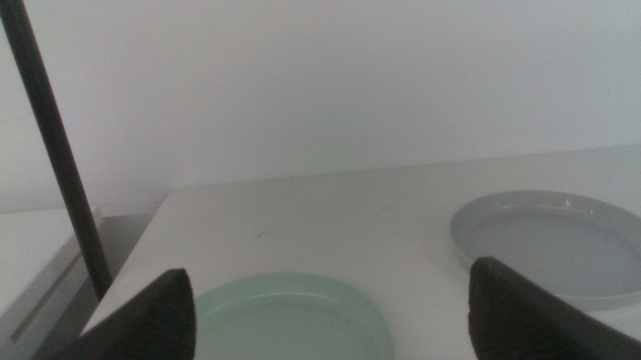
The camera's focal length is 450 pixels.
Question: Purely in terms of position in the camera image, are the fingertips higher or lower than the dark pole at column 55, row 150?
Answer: The fingertips are lower in the camera image.

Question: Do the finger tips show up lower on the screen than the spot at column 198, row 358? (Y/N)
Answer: N.

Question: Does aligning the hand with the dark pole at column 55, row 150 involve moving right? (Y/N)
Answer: N

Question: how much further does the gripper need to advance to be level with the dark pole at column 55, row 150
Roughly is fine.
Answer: About 0.28 meters, forward only.

